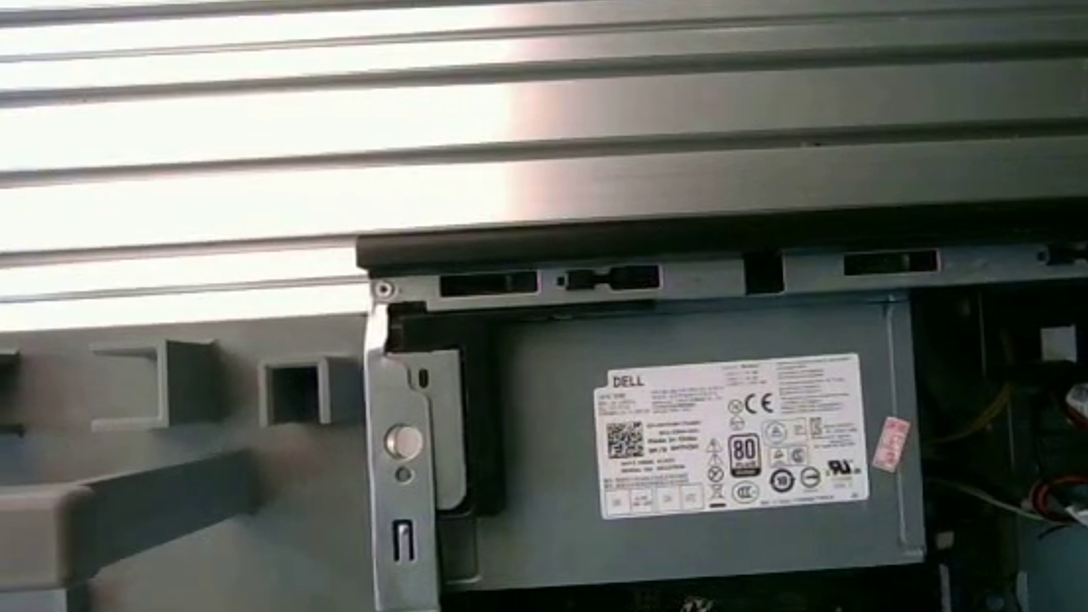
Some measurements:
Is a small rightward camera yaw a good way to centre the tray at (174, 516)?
no

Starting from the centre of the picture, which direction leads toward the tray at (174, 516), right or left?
left

